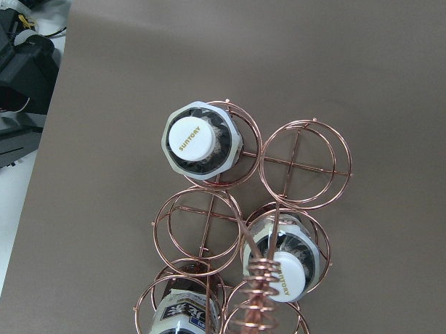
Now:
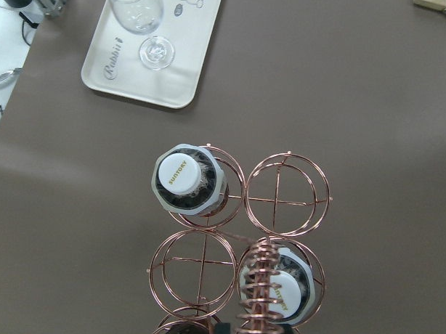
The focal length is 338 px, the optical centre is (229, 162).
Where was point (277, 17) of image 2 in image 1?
out of view
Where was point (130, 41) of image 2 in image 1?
out of view
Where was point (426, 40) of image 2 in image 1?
out of view
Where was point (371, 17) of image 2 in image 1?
out of view
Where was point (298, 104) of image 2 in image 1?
out of view
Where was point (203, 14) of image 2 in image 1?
out of view
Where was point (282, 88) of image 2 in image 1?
out of view
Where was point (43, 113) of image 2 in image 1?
out of view
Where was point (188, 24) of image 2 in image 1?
out of view
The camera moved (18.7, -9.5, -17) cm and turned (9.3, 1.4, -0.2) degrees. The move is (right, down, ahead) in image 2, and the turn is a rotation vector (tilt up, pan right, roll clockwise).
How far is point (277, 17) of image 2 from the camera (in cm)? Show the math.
Same point in image 1: out of view, so can't triangulate
Depth by eye ≈ 61.5 cm
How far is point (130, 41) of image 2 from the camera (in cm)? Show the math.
Same point in image 1: out of view, so can't triangulate
Depth by eye ≈ 61.3 cm
